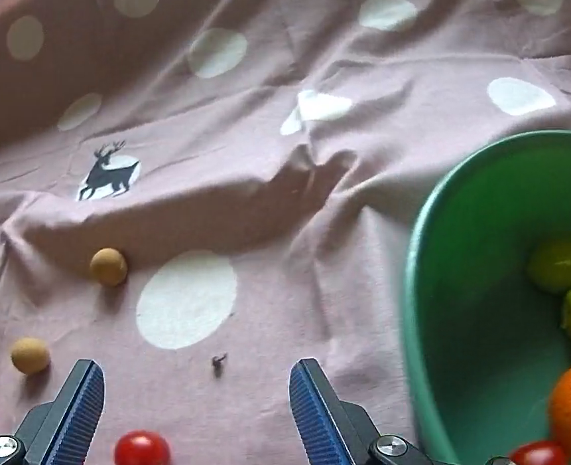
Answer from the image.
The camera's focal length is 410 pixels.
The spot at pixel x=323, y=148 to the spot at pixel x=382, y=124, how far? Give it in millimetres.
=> 76 millimetres
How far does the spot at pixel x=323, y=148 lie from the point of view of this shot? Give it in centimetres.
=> 26.1 centimetres
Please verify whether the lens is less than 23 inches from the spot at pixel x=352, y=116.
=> yes
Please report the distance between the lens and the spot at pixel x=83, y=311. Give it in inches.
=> 10.0 inches
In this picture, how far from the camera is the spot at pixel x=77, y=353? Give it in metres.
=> 0.232 metres
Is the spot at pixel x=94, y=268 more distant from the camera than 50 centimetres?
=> no
